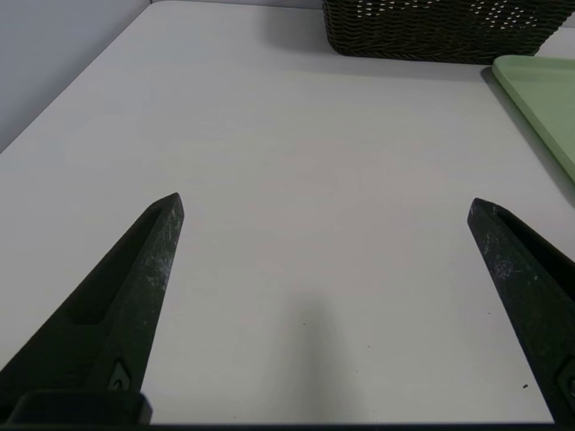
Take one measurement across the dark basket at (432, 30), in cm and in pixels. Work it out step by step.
Physical span ≈ 23.6 cm
Edge pixels: (327, 32), (553, 32)
Span in the image = 553 − 327 = 226 px
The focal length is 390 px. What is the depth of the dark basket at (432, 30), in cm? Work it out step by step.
Depth = focal length × physical span ÷ span in the image = 390 × 23.6 ÷ 226 = 40.7 cm
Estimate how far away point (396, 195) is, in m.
0.27
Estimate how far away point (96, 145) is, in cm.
29.6
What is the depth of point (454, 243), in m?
0.24
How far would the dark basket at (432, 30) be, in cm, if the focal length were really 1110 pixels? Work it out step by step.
Depth = focal length × physical span ÷ span in the image = 1110 × 23.6 ÷ 226 = 115.9 cm
